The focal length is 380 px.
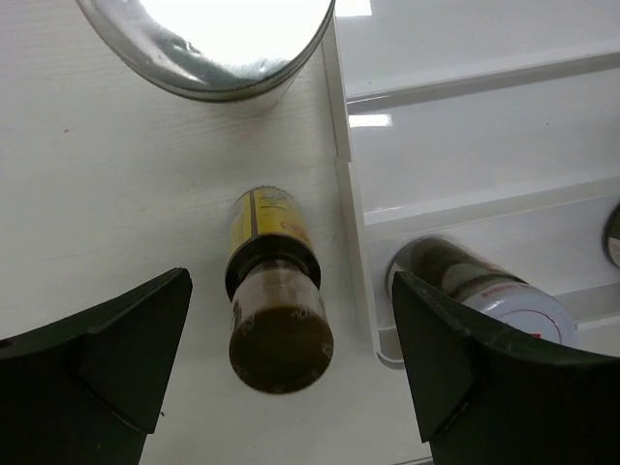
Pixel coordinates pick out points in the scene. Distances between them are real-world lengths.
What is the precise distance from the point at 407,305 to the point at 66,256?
0.212 m

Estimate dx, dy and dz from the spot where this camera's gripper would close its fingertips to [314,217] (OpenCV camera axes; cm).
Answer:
(1.3, -2.9, 9.8)

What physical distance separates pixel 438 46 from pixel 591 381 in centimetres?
22.6

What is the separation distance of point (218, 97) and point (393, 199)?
176mm

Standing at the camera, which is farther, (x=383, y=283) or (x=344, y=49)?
(x=383, y=283)

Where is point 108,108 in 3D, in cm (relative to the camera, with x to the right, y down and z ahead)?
(-11.2, -7.3, 21.6)

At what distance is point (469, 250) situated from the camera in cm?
26.1

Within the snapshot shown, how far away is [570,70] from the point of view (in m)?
0.236

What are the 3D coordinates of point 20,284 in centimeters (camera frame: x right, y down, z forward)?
(-17.8, 3.0, 23.7)

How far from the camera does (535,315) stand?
167 millimetres

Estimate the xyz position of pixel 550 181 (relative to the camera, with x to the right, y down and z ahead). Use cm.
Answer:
(16.8, -3.7, 25.4)

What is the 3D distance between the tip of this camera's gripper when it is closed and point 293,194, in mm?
102

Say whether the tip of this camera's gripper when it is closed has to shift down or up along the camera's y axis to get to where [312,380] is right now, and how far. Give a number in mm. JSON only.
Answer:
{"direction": "down", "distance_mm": 22}

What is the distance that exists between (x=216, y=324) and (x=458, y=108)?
0.210 meters

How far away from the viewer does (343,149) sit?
0.218m

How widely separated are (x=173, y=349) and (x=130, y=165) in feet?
0.444

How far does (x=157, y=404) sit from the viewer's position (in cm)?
12.1

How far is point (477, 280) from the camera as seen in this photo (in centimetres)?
18.4

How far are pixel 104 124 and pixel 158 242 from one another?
7.6cm

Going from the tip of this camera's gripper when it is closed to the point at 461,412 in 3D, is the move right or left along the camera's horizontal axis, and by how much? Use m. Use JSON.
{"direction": "right", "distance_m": 0.041}

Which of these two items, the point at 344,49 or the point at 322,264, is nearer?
the point at 344,49

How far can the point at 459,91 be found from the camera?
0.762 feet

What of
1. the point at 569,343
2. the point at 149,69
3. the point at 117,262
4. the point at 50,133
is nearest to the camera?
the point at 149,69

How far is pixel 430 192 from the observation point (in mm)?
247

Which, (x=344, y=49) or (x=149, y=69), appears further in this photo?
(x=344, y=49)

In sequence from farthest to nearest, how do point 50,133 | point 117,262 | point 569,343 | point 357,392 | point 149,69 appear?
point 357,392
point 117,262
point 50,133
point 569,343
point 149,69

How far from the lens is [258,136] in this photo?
23.0 centimetres
